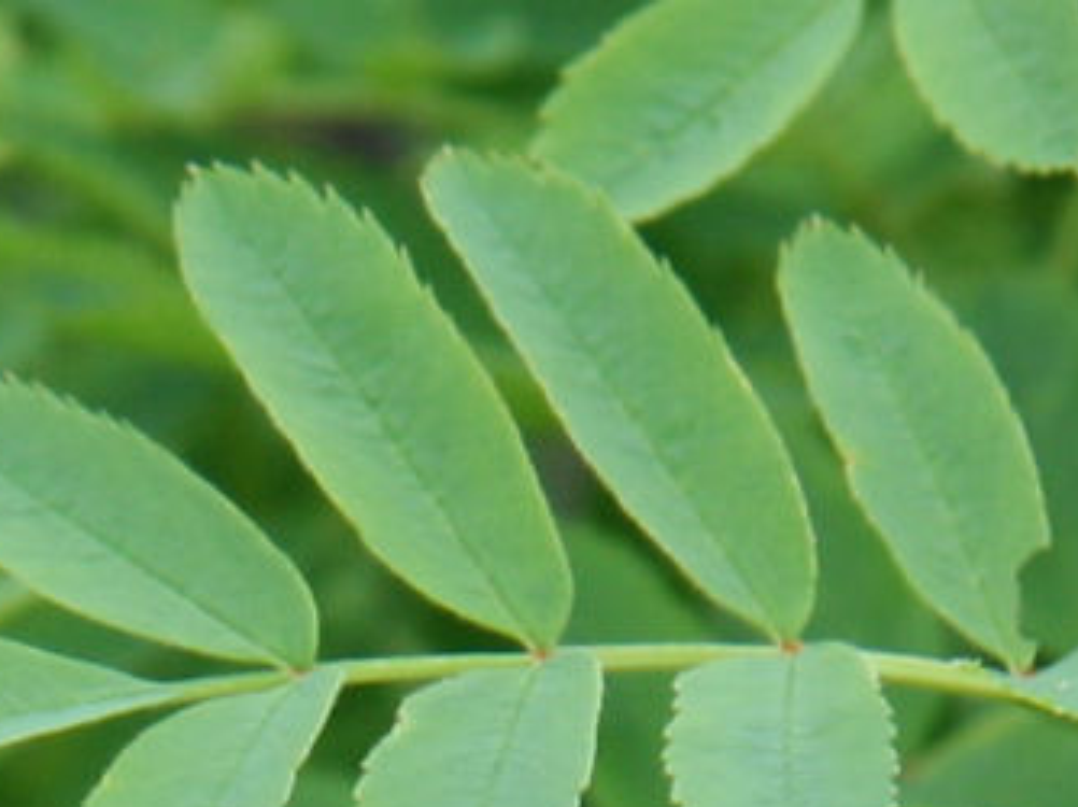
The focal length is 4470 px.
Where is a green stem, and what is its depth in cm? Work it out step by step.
Pixel: (624, 663)
Endpoints: (179, 682), (1005, 676)
Size in pixels = √((1005 − 179)² + (682 − 676)²) = 826 px
Real size ≈ 4.1 cm
Depth = focal length × real size ÷ size in pixels = 4470 × 4.1 ÷ 826 = 22.2 cm
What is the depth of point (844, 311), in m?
0.232
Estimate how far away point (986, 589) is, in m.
0.228
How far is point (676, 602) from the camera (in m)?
0.288
